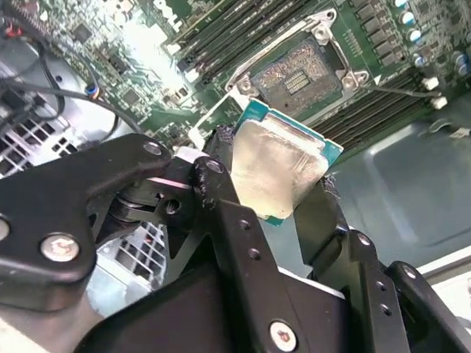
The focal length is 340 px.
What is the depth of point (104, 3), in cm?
24.9
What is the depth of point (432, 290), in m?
0.11
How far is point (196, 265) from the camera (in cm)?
9.5
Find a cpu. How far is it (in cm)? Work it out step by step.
Pixel: (276, 163)
Endpoints: (232, 142), (311, 187)
Span in the image = √((311 − 232)² + (187 − 142)²) = 91 px
Real span ≈ 4.1 cm
Distance = focal length × real span ÷ span in the image = 340 × 4.1 ÷ 91 = 15.3 cm
